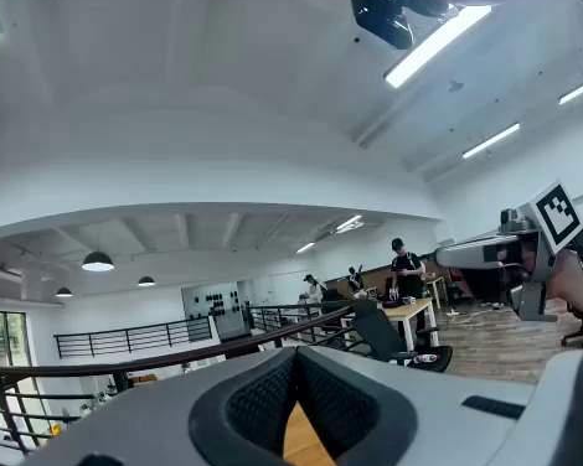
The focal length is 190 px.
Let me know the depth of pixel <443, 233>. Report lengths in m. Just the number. 4.21
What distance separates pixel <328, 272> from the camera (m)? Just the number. 7.29
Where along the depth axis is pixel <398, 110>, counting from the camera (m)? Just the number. 2.43
